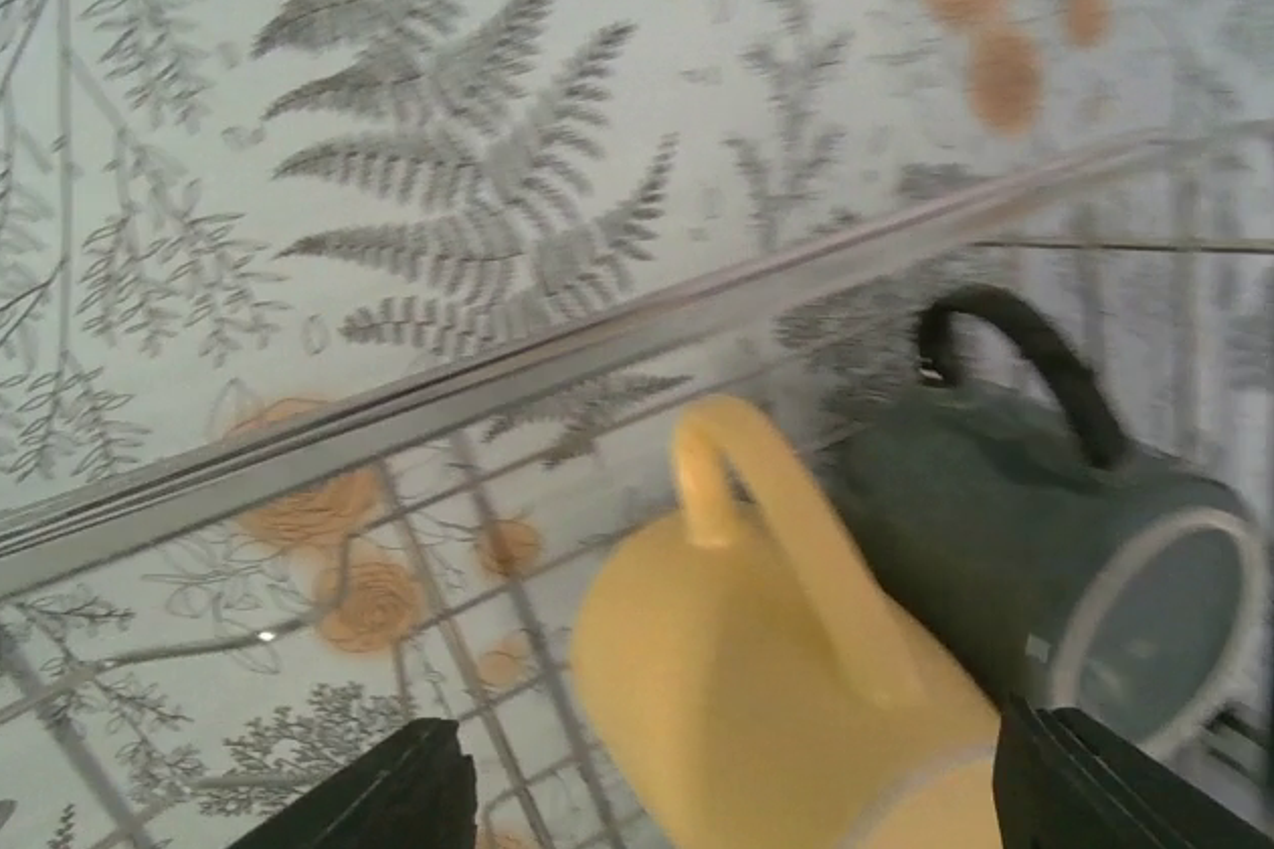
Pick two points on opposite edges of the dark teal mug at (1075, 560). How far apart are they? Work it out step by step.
Real size ≈ 12.0 cm
Endpoints: (897, 397), (1228, 700)
Apparent size = √((1228 - 897)² + (700 - 397)²) = 449 px
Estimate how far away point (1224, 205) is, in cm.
34.2
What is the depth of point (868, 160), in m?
0.26
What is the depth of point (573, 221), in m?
0.23
